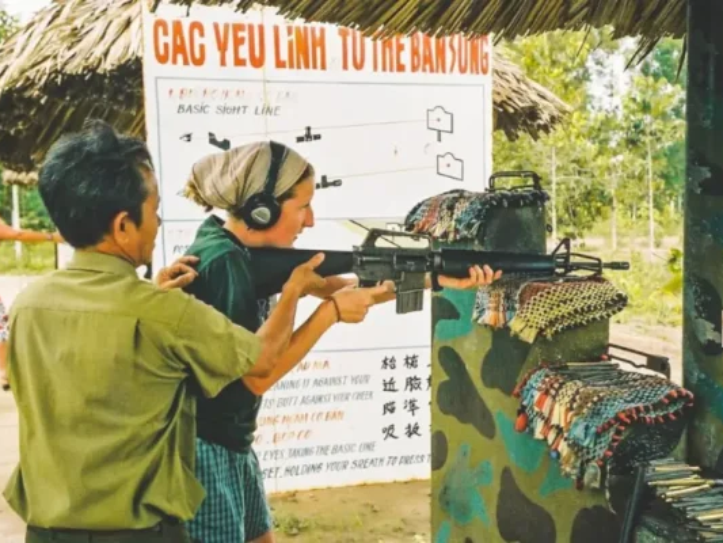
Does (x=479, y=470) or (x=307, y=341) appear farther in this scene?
(x=479, y=470)

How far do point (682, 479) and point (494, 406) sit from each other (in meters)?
0.92

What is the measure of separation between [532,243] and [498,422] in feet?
2.05

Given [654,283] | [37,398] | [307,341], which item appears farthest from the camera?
[654,283]

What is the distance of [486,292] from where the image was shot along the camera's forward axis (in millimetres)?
2872

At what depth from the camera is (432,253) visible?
8.23 ft

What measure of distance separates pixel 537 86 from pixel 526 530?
426 centimetres

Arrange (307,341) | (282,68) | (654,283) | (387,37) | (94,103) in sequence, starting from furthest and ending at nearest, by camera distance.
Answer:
(654,283) → (94,103) → (282,68) → (387,37) → (307,341)

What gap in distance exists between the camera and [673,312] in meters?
12.8

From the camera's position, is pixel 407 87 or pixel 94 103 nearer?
pixel 407 87

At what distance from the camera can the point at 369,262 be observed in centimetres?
245

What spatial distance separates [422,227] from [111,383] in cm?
186

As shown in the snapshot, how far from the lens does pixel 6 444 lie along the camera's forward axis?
19.4ft

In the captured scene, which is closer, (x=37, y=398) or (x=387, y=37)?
(x=37, y=398)

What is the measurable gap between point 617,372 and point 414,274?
2.13ft

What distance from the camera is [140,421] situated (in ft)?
5.63

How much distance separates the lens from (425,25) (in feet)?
9.47

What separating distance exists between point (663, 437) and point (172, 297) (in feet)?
4.40

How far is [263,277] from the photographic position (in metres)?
2.21

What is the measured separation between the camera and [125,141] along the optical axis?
1.77 meters

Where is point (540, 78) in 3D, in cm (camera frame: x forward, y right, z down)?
(1342, 277, -300)

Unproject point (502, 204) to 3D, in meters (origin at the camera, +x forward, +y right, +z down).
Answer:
(2.88, 0.47, -0.22)

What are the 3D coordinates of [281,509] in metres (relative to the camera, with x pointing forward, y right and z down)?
(4.66, -0.43, 1.29)
